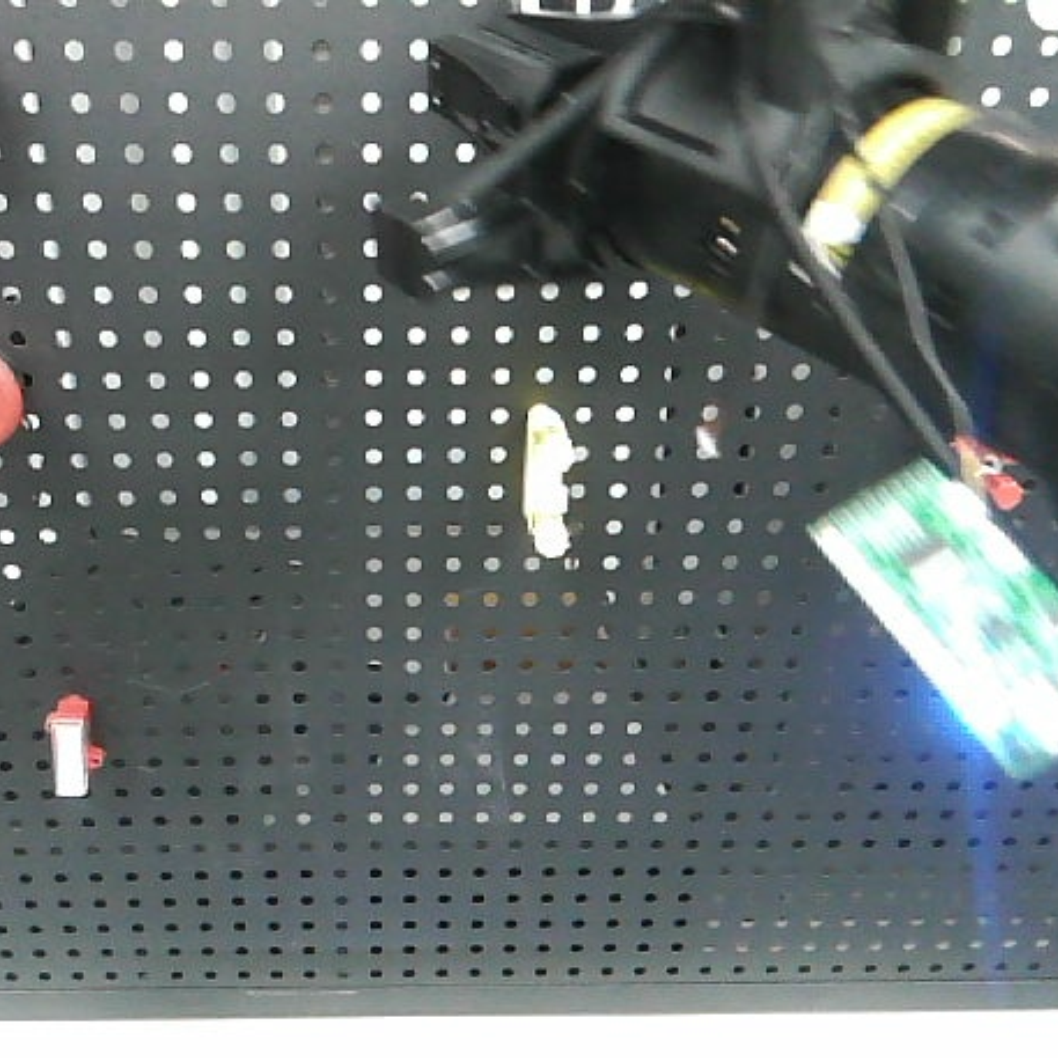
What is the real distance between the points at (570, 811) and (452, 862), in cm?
5.9
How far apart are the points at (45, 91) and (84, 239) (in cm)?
4.8
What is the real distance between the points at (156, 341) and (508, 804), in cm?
25.0
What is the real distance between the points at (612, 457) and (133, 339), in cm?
18.3
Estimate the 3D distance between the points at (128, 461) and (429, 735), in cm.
17.1
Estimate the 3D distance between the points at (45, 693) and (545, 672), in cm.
20.9
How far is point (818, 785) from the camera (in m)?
0.503
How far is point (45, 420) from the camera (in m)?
0.420
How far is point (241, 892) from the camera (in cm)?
52.5
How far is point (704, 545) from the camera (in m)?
0.450
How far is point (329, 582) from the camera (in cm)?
45.9
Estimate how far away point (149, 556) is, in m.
0.447
